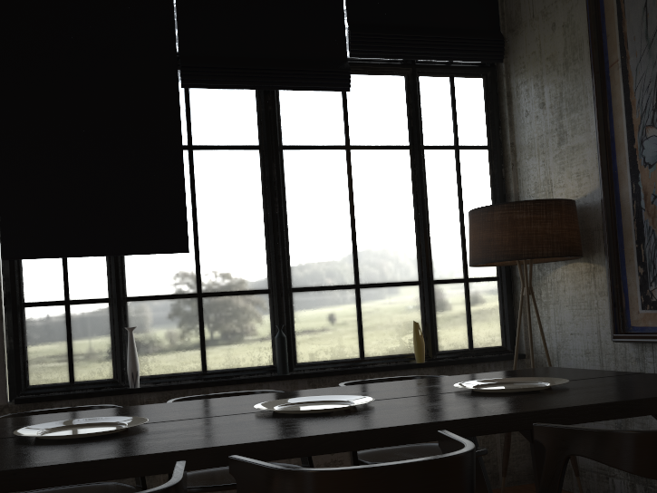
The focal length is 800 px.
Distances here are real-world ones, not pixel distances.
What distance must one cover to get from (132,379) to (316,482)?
10.9 feet

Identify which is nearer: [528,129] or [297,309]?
[297,309]

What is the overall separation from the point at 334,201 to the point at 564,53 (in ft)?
6.25

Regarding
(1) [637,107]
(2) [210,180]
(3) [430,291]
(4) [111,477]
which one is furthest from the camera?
(3) [430,291]

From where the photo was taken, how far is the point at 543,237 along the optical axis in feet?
17.3

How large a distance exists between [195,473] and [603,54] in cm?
372

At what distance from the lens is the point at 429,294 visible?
6131 millimetres

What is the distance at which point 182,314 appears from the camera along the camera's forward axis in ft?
18.0

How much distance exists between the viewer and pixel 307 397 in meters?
3.73

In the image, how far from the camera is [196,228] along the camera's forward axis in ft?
18.3

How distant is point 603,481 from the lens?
18.2ft

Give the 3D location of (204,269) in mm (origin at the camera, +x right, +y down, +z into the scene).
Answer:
(-868, 161, 5576)

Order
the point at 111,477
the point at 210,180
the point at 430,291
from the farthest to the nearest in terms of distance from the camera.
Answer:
the point at 430,291 > the point at 210,180 > the point at 111,477

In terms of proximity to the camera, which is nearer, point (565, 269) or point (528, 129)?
point (565, 269)

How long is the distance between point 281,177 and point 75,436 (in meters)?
3.19

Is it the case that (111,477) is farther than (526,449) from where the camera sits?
No

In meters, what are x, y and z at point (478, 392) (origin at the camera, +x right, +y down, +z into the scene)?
(0.69, 0.67, 3.70)

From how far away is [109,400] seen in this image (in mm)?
5153

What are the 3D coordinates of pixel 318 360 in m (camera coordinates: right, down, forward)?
(-0.07, 0.83, 5.80)

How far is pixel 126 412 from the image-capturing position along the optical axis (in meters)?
3.73

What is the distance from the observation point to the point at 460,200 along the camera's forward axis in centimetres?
634

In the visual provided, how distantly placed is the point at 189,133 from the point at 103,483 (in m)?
2.53

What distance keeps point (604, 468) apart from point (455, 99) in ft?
9.66
